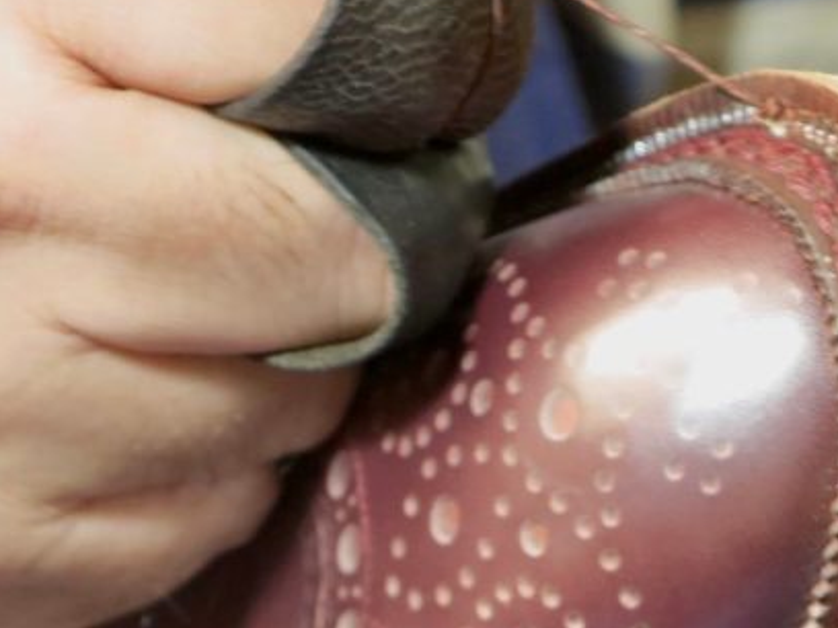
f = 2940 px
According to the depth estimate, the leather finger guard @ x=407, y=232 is thirty-one centimetres from the camera.
